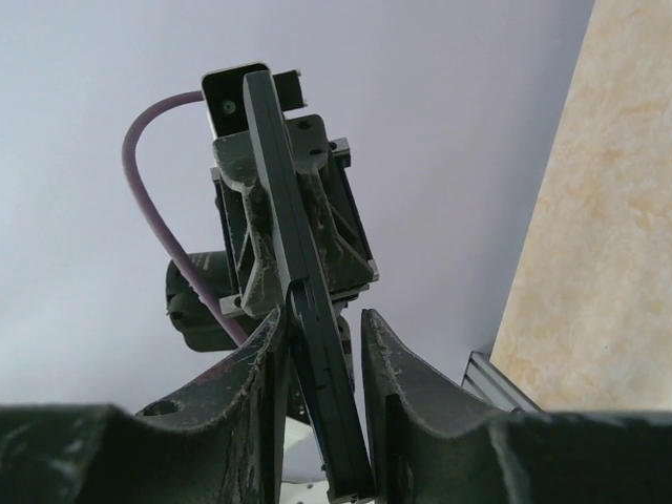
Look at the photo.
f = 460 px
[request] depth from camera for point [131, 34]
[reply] 62.3 centimetres.
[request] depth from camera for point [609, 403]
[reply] 46.3 centimetres.
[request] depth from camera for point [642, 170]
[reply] 48.5 centimetres.
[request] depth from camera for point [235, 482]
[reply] 6.4 centimetres.
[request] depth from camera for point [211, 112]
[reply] 26.7 centimetres.
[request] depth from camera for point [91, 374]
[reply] 70.3 centimetres.
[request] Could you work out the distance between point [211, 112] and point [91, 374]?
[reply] approx 59.8 centimetres
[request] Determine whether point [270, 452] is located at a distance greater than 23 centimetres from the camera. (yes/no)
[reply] No.
